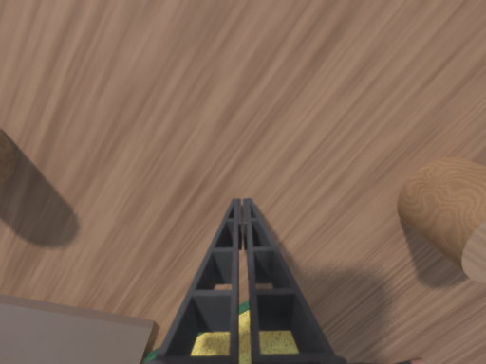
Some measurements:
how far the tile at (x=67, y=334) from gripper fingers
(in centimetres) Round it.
approx 14 cm
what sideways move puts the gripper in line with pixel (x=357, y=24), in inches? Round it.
It comes to 2 in to the right.
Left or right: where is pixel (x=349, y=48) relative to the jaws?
Going by the photo, right.
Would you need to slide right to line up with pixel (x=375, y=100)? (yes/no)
yes
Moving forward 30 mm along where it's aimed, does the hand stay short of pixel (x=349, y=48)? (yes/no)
no
